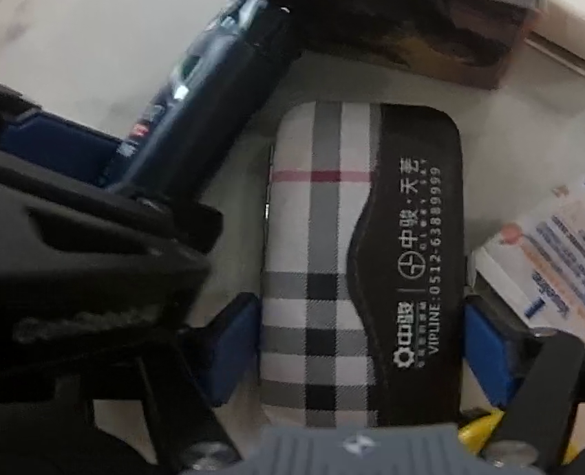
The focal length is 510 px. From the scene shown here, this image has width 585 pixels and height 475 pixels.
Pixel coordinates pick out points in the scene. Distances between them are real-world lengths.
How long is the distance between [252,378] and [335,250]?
53mm

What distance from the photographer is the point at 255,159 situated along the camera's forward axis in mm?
186

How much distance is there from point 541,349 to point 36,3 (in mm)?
254

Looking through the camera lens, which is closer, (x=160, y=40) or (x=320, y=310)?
(x=320, y=310)

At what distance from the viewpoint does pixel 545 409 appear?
0.067m

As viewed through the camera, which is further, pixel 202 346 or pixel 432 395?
pixel 432 395

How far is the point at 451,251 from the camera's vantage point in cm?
14.8

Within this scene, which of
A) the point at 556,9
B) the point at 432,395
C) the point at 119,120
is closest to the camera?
the point at 432,395

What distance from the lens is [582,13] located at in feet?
0.485

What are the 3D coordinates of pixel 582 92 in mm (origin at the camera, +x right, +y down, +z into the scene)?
(113, -56, 173)

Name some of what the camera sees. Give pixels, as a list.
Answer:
- plaid glasses case (362, 259)

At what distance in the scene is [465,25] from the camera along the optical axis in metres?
0.140

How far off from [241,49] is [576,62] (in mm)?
131

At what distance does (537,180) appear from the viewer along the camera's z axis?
171 millimetres

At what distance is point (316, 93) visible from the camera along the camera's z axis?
18.7cm

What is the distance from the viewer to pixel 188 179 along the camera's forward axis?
154mm

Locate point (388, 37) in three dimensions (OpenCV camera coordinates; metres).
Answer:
(0.031, -0.066, 0.161)

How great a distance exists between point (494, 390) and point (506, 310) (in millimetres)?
62
